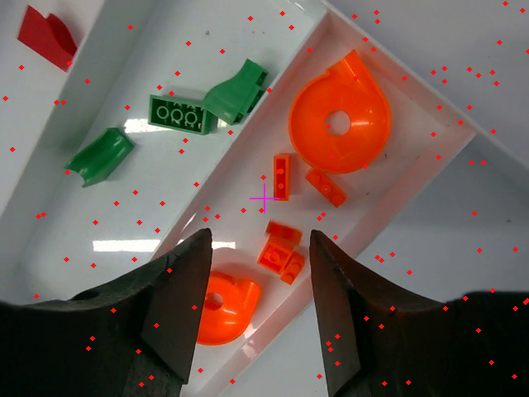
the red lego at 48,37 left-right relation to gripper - left
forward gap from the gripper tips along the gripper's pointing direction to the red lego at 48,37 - 91 millimeters
